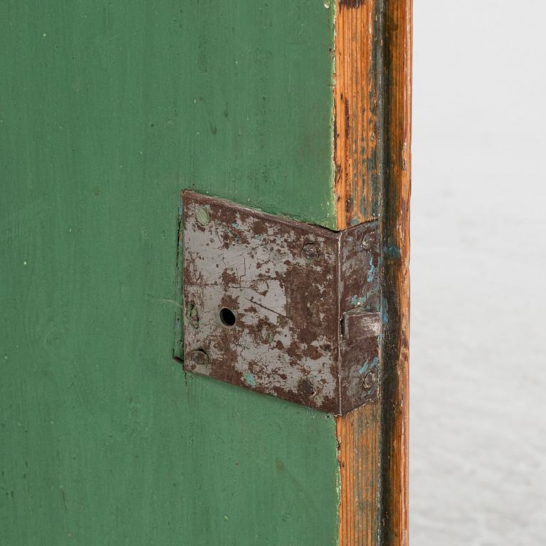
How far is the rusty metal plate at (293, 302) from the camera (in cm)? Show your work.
Edge pixels: (184, 190), (373, 400)
Physical size ≈ 14.2 cm
Apparent size = √((373 - 184)² + (400 - 190)²) = 283 px
Focal length ≈ 2420 px
Depth = focal length × physical size / apparent size = 2420 × 14.2 / 283 = 121.4 cm
